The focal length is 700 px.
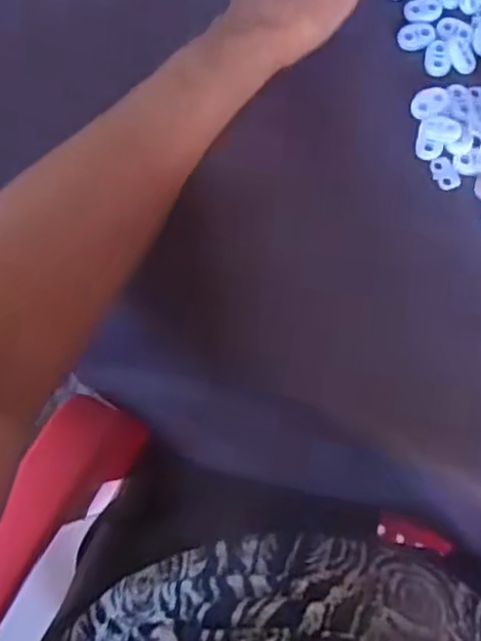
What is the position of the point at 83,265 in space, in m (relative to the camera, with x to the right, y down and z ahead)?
(-0.066, -0.024, 0.301)

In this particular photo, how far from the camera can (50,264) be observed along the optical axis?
28.8 centimetres

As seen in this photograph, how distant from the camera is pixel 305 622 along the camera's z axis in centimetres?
32.2

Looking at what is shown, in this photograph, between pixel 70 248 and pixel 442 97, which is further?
pixel 442 97

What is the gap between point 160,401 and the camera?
40.7 centimetres

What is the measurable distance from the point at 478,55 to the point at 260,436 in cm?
25.4

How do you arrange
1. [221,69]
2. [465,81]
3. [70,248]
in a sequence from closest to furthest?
[70,248] → [221,69] → [465,81]

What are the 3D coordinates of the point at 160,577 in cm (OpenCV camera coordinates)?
(-4.0, 13.1, 38.3)

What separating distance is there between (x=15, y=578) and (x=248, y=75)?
0.276 meters

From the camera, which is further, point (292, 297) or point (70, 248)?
point (292, 297)

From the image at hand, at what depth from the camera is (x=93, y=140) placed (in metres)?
0.312

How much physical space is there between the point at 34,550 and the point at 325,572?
149mm

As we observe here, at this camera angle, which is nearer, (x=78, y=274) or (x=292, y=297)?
(x=78, y=274)

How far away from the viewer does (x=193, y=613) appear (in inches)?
13.46

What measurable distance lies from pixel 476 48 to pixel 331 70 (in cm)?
8.5

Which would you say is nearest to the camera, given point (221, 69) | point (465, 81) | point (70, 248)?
point (70, 248)

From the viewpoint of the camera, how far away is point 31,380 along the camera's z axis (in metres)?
0.287

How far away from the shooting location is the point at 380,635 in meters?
0.315

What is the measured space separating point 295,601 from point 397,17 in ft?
1.049

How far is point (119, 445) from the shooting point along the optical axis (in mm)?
435

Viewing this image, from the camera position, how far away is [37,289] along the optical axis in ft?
0.929

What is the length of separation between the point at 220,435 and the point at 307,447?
0.050 m

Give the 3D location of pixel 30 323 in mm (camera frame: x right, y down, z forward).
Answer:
(-81, 0, 282)
